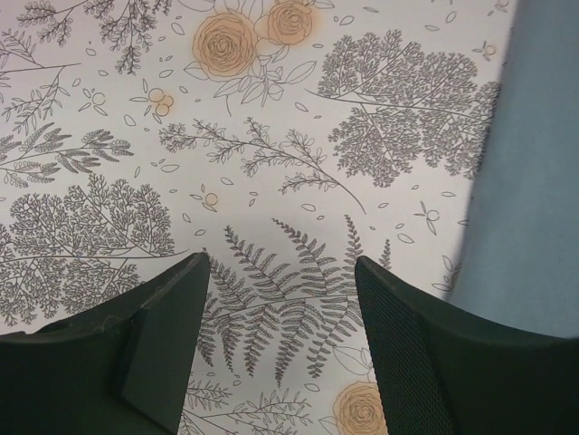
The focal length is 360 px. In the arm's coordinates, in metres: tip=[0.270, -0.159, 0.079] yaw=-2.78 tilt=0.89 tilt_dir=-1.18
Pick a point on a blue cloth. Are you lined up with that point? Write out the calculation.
Blue cloth: at (517, 281)
Going straight down, the gripper lands at: (283, 251)
Offset right in the picture ≈ 0.136 m
Offset up in the picture ≈ -0.016 m
Picture right, in the arm's axes = (cos(yaw), sin(yaw)) = (cos(-2.78), sin(-2.78)) = (-0.935, -0.354)
Picture up, in the arm's axes = (-sin(yaw), cos(yaw)) = (0.354, -0.935)
Move = offset right * picture right + offset up * picture up = 0.136 * (-0.935, -0.354) + (-0.016) * (0.354, -0.935) = (-0.133, -0.033) m
Goal = tip + move = (0.270, -0.159) + (-0.133, -0.033) = (0.137, -0.192) m
Distance to move = sqrt((-0.133)^2 + (-0.033)^2) = 0.137 m
Lined up (within 0.02 m)? 0.137 >= 0.02, so no
